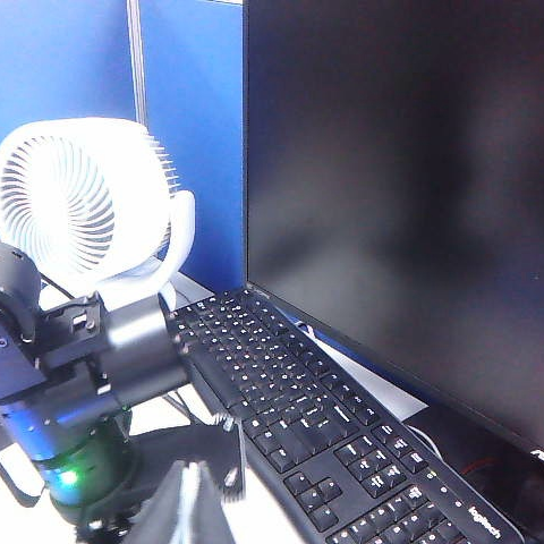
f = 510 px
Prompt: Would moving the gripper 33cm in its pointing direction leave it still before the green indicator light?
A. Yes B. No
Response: B.

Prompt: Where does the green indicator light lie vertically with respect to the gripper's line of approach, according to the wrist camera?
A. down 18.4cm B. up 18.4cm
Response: A.

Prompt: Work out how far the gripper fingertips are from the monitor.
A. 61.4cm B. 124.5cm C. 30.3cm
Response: C.

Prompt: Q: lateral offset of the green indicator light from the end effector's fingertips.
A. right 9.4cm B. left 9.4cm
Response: B.

